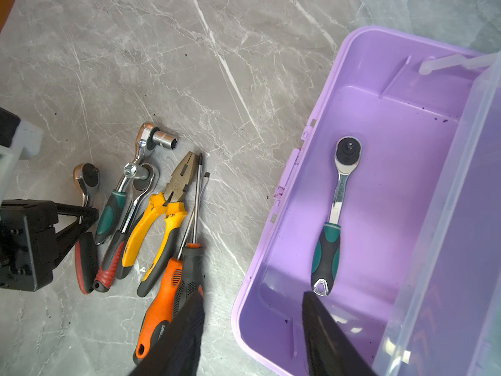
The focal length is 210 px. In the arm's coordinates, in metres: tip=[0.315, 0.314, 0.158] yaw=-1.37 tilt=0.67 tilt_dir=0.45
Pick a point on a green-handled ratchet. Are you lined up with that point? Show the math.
Green-handled ratchet: pixel (325, 263)
Going straight down, the gripper lands at: (275, 254)
Gap right in the image ≈ 0.050 m
Gap up in the image ≈ -0.004 m
Image right, in the arm's axes = (cos(yaw), sin(yaw)) = (cos(-1.37), sin(-1.37)) = (0.199, -0.980)
Image up, in the arm's axes = (-sin(yaw), cos(yaw)) = (0.980, 0.199)
Move = gap right · image right + gap up · image up = 0.050 · (0.199, -0.980) + (-0.004) · (0.980, 0.199) = (0.006, -0.050) m
Goal = tip + move = (0.315, 0.314) + (0.006, -0.050) = (0.321, 0.264) m
Length of the move = √(0.006² + (-0.050)²) = 0.050 m
Lined up (within 0.02 m)? 0.050 ≥ 0.02, so no
